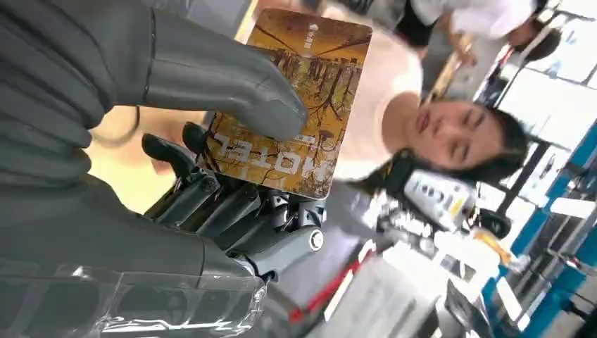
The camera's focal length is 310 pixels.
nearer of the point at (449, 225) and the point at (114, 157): point at (114, 157)
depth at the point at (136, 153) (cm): 51.2
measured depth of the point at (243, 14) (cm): 52.9
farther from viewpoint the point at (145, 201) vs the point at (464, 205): point at (464, 205)
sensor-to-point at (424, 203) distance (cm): 180.1
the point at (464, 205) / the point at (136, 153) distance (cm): 173.6
